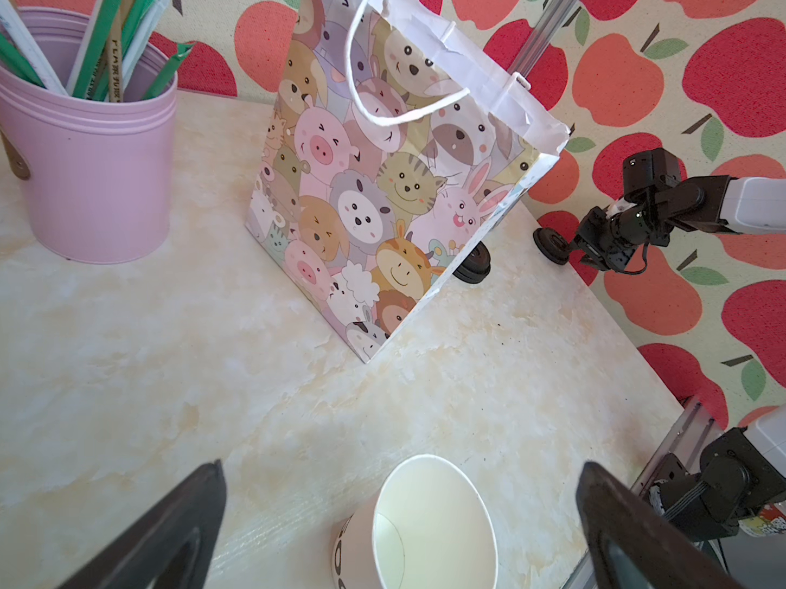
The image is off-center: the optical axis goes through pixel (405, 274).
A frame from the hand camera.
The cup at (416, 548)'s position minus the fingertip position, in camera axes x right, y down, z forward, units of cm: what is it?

[1.6, 17.0, 21.6]

